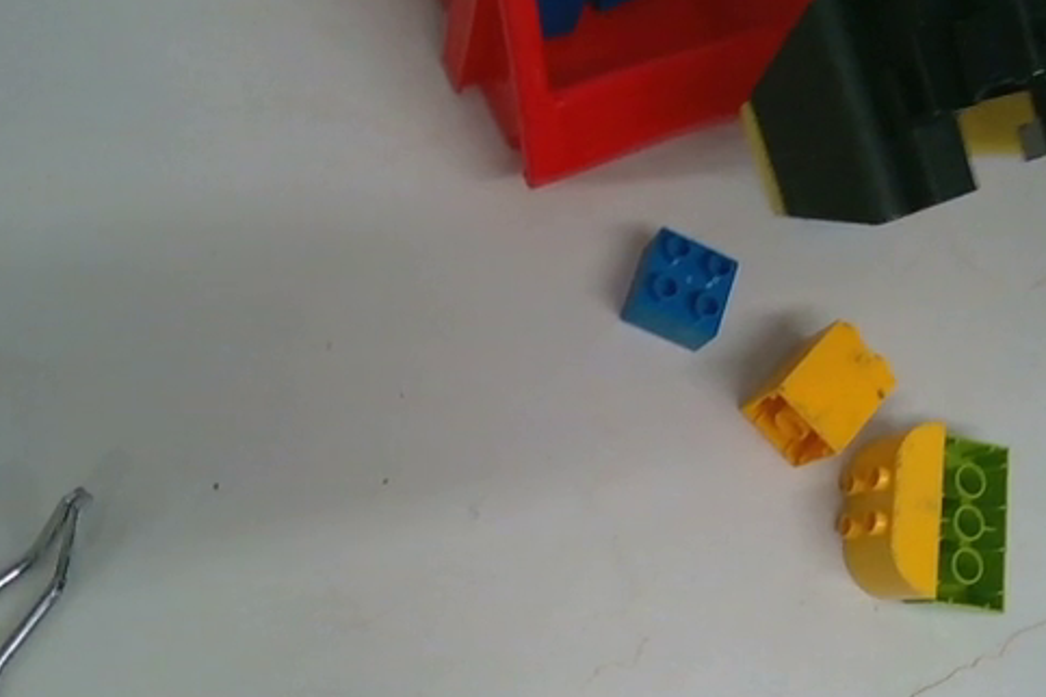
To reach the rounded yellow brick at (893, 516) from the image centre, should the gripper move towards or away from the image's right edge?
A: towards
B: away from
A: towards
If the green brick at (975, 524) and the small blue brick at (681, 286) were packed in a box in reverse order from how the photo shows them, which side would the small blue brick at (681, 286) be on, right or left?
A: right
B: left
A: right
Measuring horizontal pixel position from the image's left edge, is the small blue brick at (681, 286) nearer to that edge than the rounded yellow brick at (893, 516)?
A: yes
B: no
A: yes
